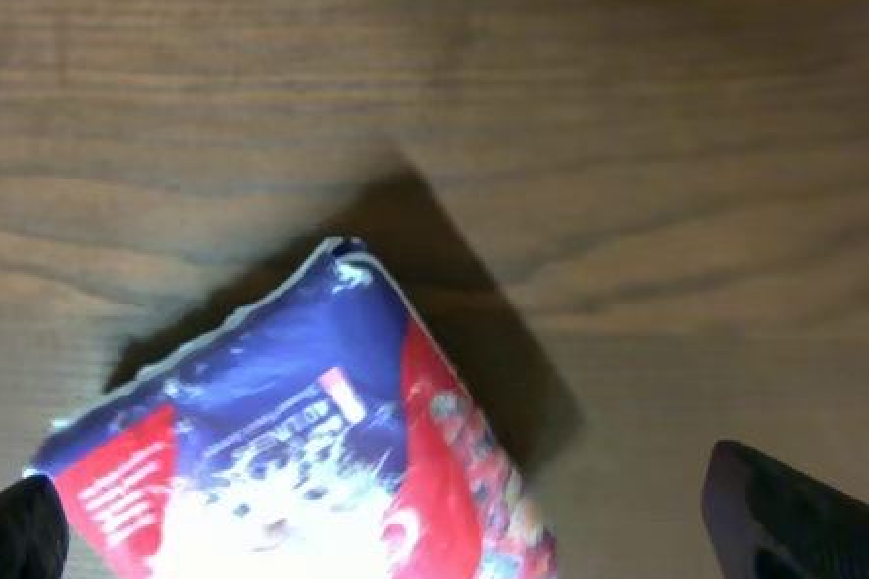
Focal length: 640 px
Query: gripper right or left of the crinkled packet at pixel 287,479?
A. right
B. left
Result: A. right
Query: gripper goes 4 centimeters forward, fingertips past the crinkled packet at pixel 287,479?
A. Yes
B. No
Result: B. No
